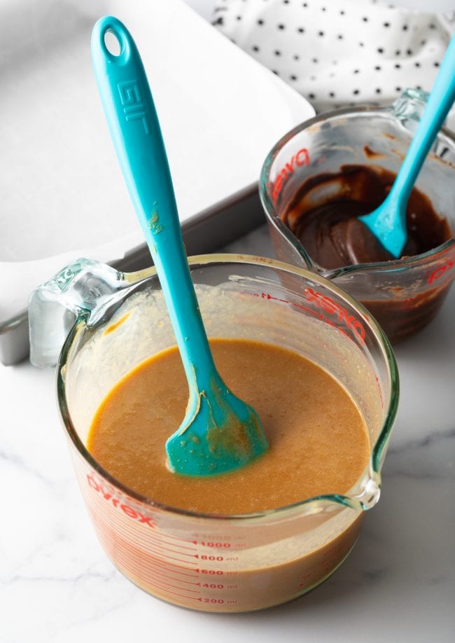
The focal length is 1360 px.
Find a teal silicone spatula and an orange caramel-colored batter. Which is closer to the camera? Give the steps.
Teal silicone spatula: pixel (158, 216), depth ≈ 68.4 cm
Orange caramel-colored batter: pixel (283, 412), depth ≈ 79.9 cm
Comparison: 68.4 < 79.9
Answer: teal silicone spatula
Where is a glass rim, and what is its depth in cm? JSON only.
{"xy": [261, 514], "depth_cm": 67.0}
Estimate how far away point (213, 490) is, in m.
0.754
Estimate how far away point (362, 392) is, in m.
0.810
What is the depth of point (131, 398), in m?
0.810
